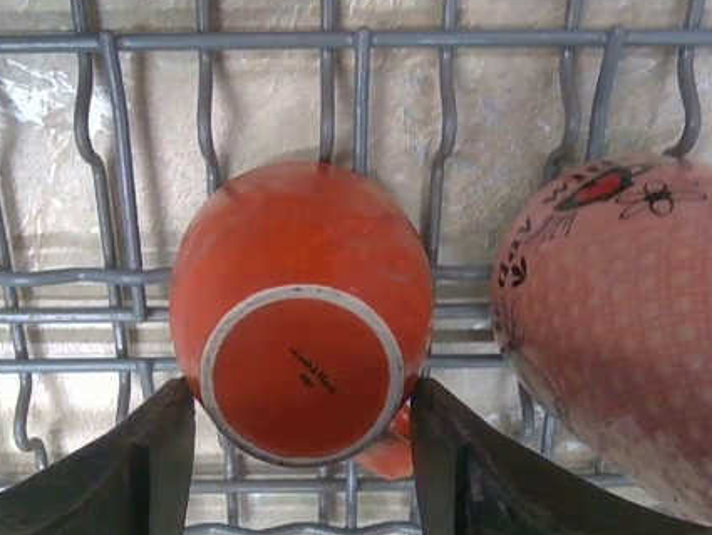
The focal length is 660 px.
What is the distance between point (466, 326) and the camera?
0.191 meters

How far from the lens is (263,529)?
0.681 ft

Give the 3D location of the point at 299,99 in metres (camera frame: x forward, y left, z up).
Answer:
(0.168, 0.014, 0.042)

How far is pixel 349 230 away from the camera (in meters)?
0.135

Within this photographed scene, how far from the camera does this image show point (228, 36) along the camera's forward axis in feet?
0.521

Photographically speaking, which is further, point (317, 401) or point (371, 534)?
point (371, 534)

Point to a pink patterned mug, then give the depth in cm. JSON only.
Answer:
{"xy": [665, 332], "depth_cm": 11.1}

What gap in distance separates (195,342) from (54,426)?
0.311ft

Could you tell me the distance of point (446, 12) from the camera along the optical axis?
16.2cm

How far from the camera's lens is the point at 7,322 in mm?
178

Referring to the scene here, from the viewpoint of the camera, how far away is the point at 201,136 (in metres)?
0.166

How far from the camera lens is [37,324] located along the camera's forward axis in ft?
0.586

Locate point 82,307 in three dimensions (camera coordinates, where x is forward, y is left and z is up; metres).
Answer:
(0.179, 0.077, -0.011)

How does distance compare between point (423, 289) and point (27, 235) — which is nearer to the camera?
point (423, 289)

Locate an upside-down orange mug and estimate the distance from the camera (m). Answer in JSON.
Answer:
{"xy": [300, 306], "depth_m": 0.122}

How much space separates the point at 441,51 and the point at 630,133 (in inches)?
2.13

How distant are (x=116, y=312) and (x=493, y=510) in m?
0.130

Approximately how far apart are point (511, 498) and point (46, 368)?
14.9 cm

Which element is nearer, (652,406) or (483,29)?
(652,406)
